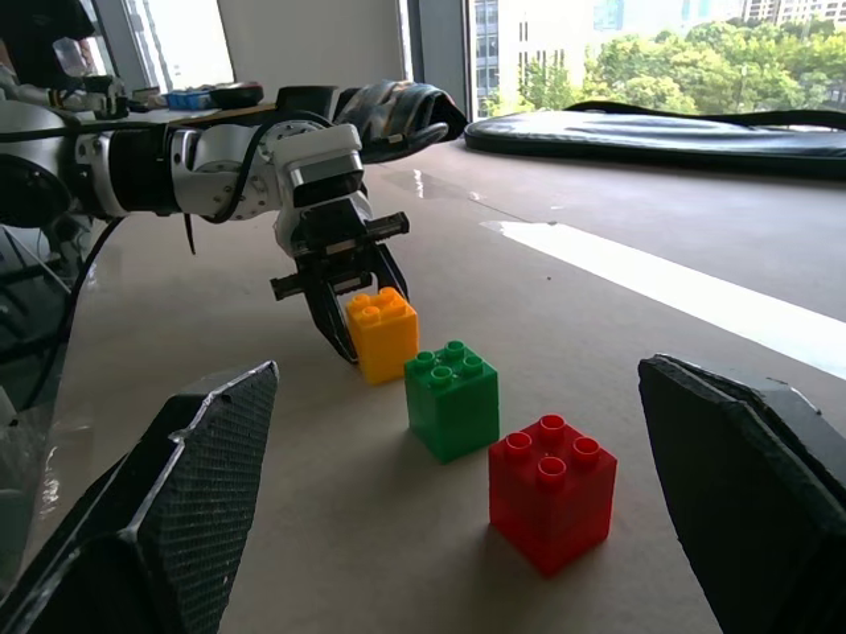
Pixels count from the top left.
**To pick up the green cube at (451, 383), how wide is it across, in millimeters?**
Around 41 millimeters across.

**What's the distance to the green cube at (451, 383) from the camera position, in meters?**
Looks like 0.217 meters.

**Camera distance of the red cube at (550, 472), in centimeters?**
16.6 centimeters.

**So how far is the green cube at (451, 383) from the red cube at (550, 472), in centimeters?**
Roughly 6.3 centimeters in a straight line.

